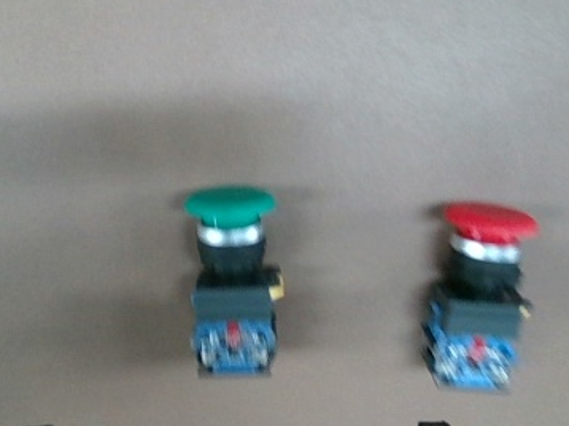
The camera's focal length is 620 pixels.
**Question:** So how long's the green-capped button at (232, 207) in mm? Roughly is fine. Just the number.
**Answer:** 36

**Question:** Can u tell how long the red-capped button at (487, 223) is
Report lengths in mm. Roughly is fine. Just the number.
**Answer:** 36

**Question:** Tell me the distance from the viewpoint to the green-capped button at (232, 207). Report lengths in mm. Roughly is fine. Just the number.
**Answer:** 246

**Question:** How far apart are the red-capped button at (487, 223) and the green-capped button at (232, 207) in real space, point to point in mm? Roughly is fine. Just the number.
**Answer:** 103

